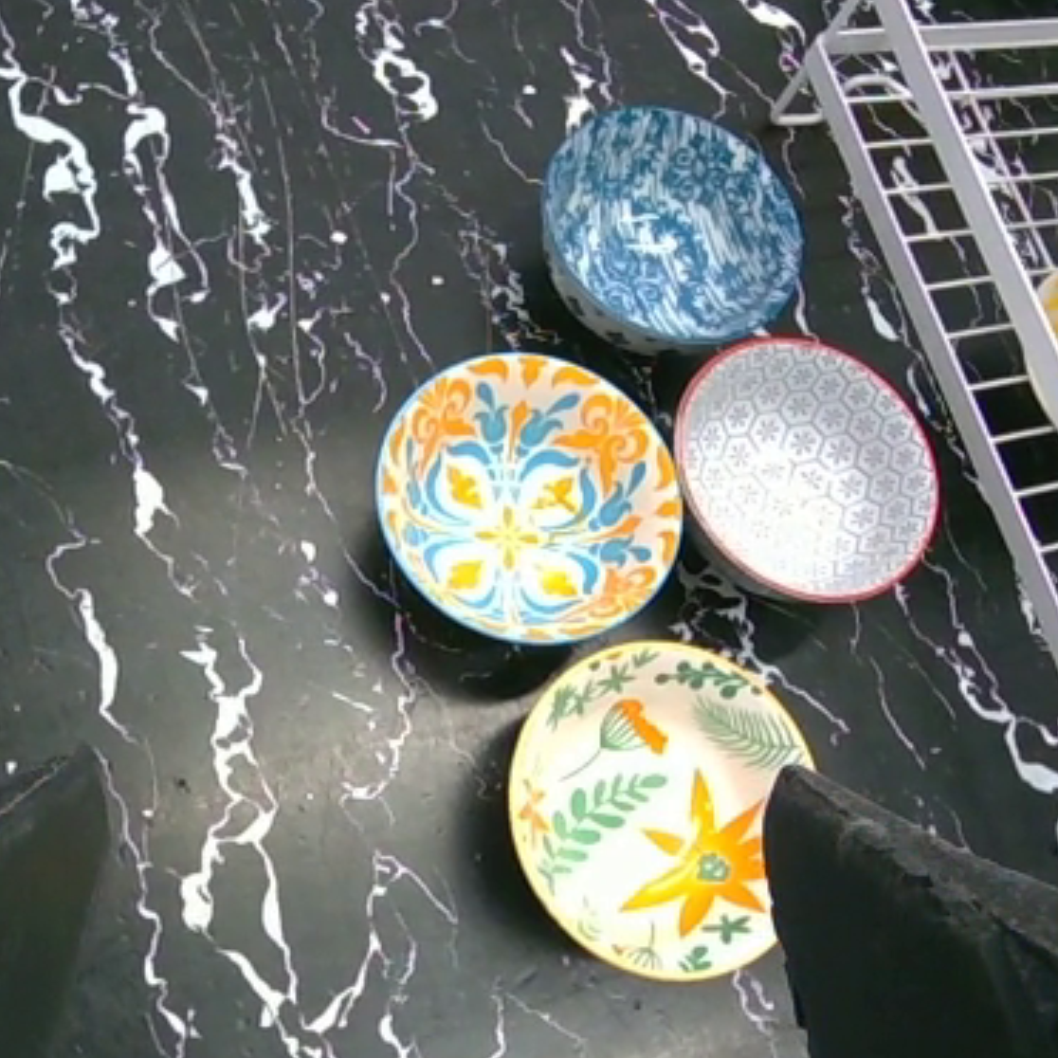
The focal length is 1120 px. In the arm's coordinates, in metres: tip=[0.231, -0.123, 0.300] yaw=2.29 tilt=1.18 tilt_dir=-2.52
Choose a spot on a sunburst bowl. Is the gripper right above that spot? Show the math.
Sunburst bowl: at (530, 513)
Spot straight below the gripper: (270, 906)
Offset right in the picture ≈ 0.100 m
Offset up in the picture ≈ 0.165 m
Picture right, in the arm's axes = (cos(yaw), sin(yaw)) = (cos(2.29), sin(2.29)) = (-0.659, 0.752)
Picture up, in the arm's axes = (-sin(yaw), cos(yaw)) = (-0.752, -0.659)
Move = offset right · picture right + offset up · picture up = 0.100 · (-0.659, 0.752) + 0.165 · (-0.752, -0.659) = (-0.190, -0.034) m
Target = tip + move = (0.231, -0.123) + (-0.190, -0.034) = (0.041, -0.157) m
Distance to move = √((-0.190)² + (-0.034)²) = 0.193 m
Lined up (within 0.02 m)? 0.193 ≥ 0.02, so no
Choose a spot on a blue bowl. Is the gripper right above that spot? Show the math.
Blue bowl: at (675, 237)
Spot straight below the gripper: (270, 906)
Offset right in the picture ≈ 0.172 m
Offset up in the picture ≈ 0.310 m
Picture right, in the arm's axes = (cos(yaw), sin(yaw)) = (cos(2.29), sin(2.29)) = (-0.659, 0.752)
Picture up, in the arm's axes = (-sin(yaw), cos(yaw)) = (-0.752, -0.659)
Move = offset right · picture right + offset up · picture up = 0.172 · (-0.659, 0.752) + 0.310 · (-0.752, -0.659) = (-0.346, -0.075) m
Target = tip + move = (0.231, -0.123) + (-0.346, -0.075) = (-0.115, -0.198) m
Distance to move = √((-0.346)² + (-0.075)²) = 0.354 m
Lined up (within 0.02 m)? 0.354 ≥ 0.02, so no
